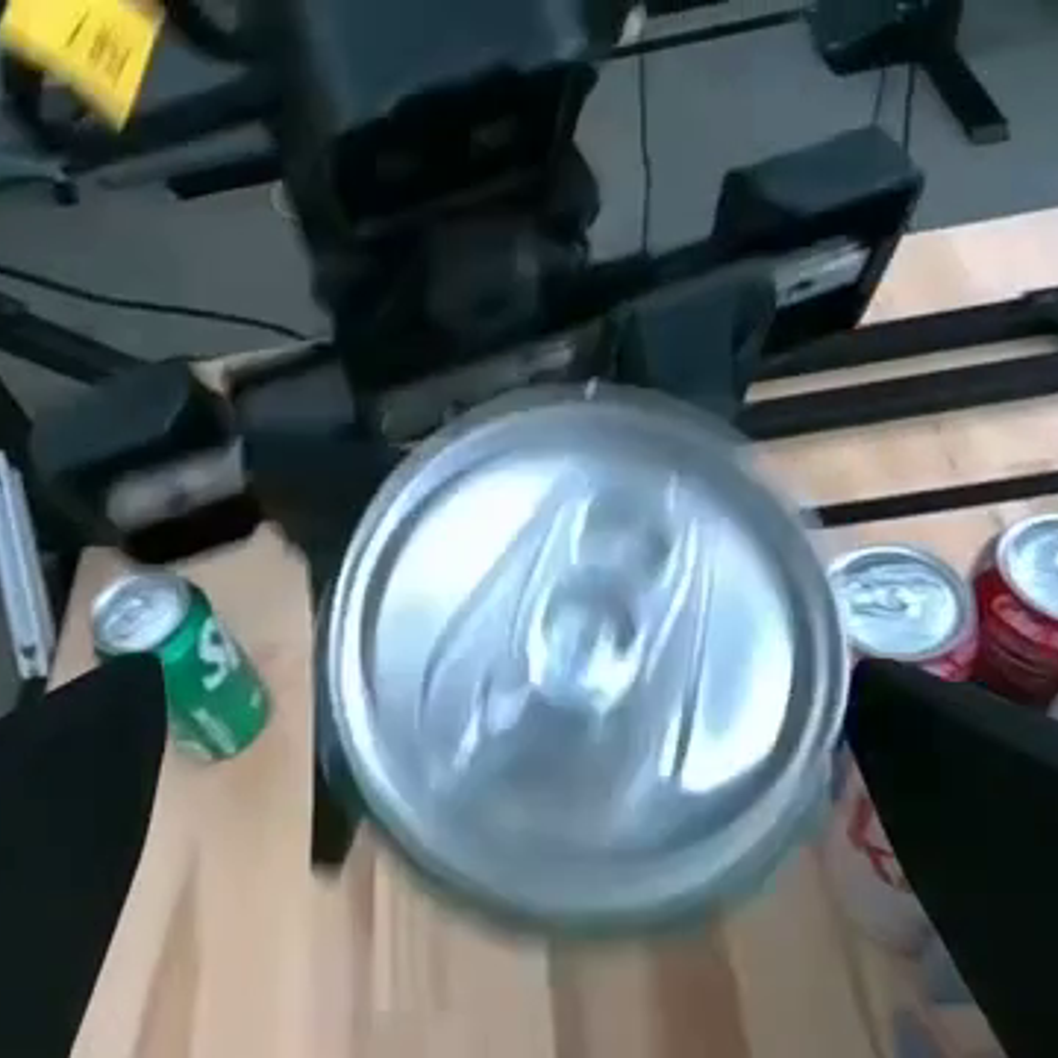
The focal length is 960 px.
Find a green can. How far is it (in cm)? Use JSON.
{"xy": [151, 615], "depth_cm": 49.2}
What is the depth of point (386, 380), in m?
0.187
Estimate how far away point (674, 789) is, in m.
0.095
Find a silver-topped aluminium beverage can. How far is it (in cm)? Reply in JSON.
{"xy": [583, 656], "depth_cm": 9.8}
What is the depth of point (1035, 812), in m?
0.078
